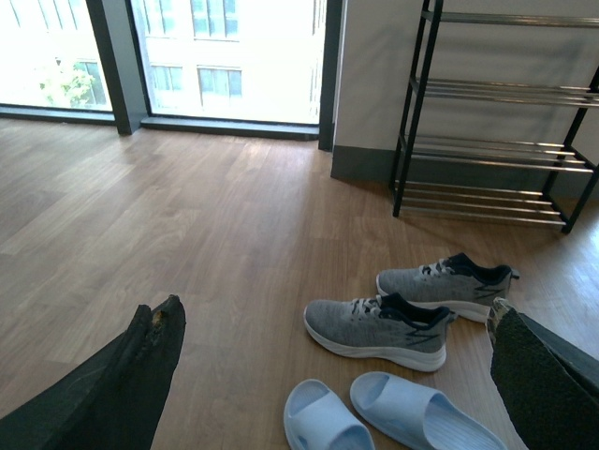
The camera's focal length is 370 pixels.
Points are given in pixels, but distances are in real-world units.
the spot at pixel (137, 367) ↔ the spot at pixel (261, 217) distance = 39 inches
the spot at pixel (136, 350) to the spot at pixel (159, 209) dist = 43 inches
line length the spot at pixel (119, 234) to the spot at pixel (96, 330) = 13 inches
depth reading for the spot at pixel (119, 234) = 39 inches
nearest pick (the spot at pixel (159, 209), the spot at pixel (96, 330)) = the spot at pixel (96, 330)
